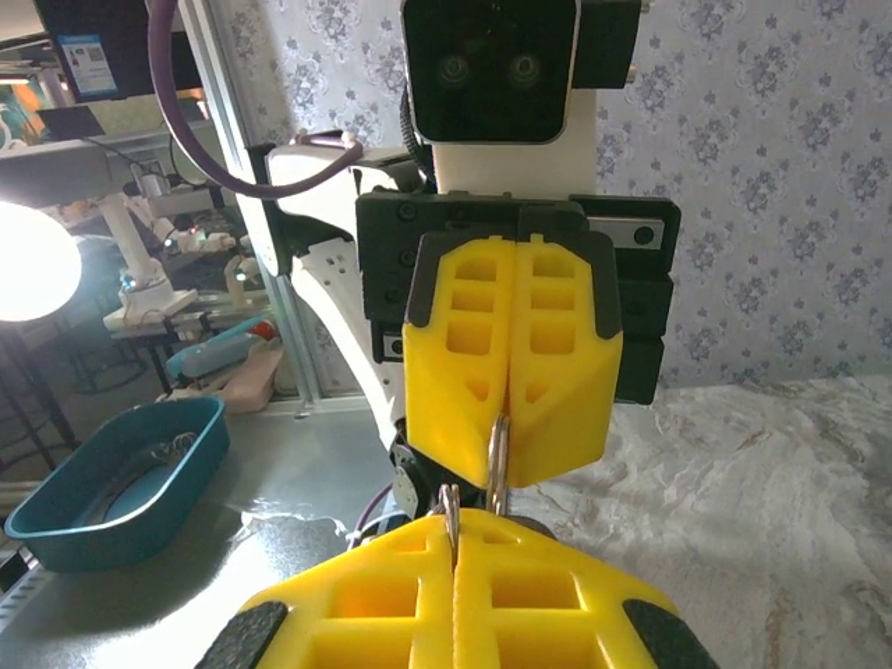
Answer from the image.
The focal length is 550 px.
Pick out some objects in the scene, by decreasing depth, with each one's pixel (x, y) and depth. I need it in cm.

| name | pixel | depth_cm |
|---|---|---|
| black monitor | [66, 123] | 332.5 |
| black monitor | [101, 46] | 68.4 |
| blue plastic basin | [112, 505] | 64.5 |
| round white lamp | [41, 268] | 63.2 |

